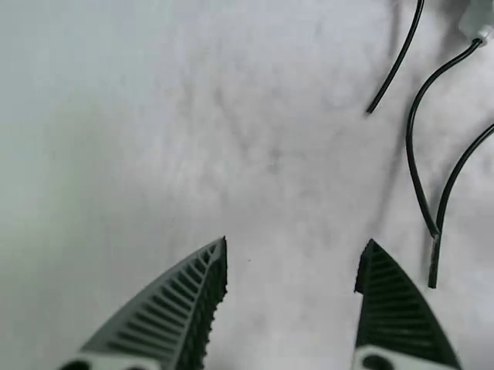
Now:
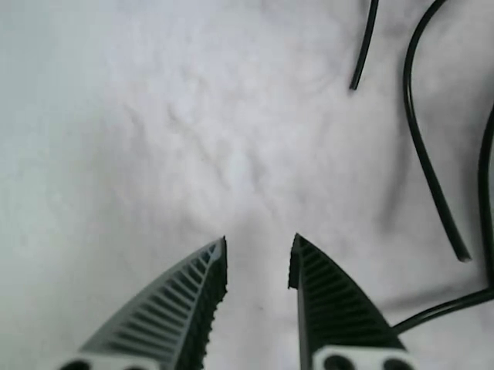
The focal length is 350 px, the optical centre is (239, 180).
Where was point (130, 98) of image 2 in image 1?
[188, 70]
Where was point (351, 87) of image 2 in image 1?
[368, 110]
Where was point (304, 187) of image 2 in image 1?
[313, 178]
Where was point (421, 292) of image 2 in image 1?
hidden
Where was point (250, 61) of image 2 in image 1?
[295, 69]
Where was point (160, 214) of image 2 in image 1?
[188, 170]
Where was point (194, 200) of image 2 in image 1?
[219, 165]
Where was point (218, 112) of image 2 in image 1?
[258, 101]
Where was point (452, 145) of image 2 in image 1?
[433, 174]
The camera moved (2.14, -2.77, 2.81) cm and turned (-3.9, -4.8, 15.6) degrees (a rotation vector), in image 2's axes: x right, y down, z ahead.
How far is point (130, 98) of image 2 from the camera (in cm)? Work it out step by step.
In image 1: (188, 70)
Lens distortion: small
With the camera's turn undone = (188, 70) rotated by (3.9, 4.8, -15.6) degrees = (185, 59)
Disparity in x = 185 − 130 = 55 px
Pixels from centre = 185 − 239 = -54 px
Depth = (focal length × move right − pixels from centre × move ahead) ÷ disparity = (350 × 2.14 − (-54) × 2.81) ÷ 55 = (749 − (-151.74)) ÷ 55 = 900.74 ÷ 55 = 16.4 cm
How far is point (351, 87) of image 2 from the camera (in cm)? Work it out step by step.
In image 1: (368, 110)
Lens distortion: small
With the camera's turn undone = (368, 110) rotated by (3.9, 4.8, -15.6) degrees = (376, 44)
Disparity in y = 44 − 87 = -43 px
Pixels from centre = 44 − 180 = -136 px
Depth = (focal length × move down − pixels from centre × move ahead) ÷ disparity = (350 × (-2.77) − (-136) × 2.81) ÷ (-43) = (-969.5 − (-382.16)) ÷ (-43) = -587.34 ÷ (-43) = 13.7 cm
